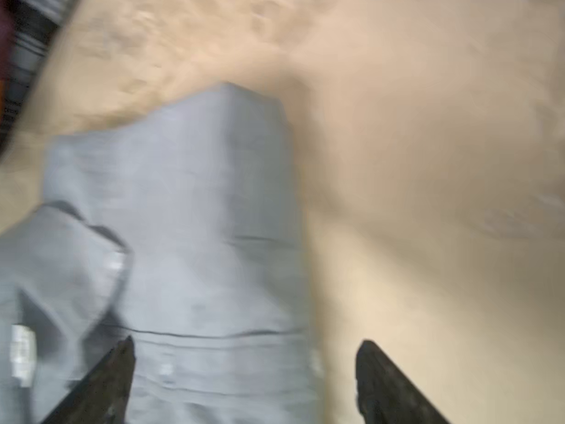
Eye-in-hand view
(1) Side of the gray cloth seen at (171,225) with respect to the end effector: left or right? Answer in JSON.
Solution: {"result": "left"}
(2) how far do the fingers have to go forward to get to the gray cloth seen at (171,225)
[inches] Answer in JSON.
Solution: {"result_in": 3.3}
